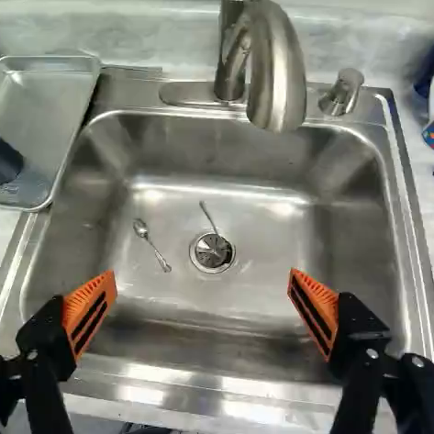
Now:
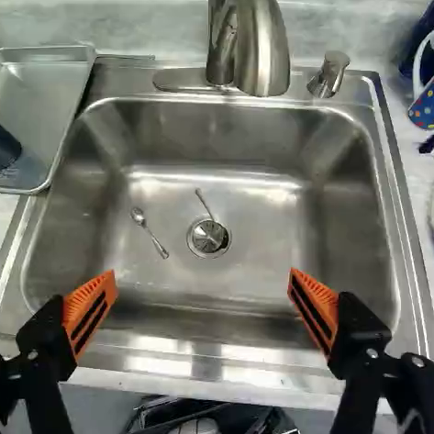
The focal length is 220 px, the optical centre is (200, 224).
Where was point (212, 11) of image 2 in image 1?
[223, 27]
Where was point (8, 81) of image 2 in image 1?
[12, 90]
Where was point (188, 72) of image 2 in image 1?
[195, 85]
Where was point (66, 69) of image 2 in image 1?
[71, 79]
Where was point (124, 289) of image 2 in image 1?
[124, 303]
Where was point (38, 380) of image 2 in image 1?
on the gripper
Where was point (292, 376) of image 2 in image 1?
[297, 413]
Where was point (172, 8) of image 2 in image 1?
[180, 20]
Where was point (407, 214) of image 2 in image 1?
[420, 242]
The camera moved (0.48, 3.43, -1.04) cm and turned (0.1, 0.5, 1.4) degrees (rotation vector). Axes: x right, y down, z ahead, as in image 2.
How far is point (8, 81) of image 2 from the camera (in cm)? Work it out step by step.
Same point in image 1: (12, 90)
Lens distortion: too large to triangulate
Depth ≈ 44.7 cm
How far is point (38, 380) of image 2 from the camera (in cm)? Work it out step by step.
Same point in image 1: it moves with the camera, so can't triangulate
Depth ≈ 9.3 cm
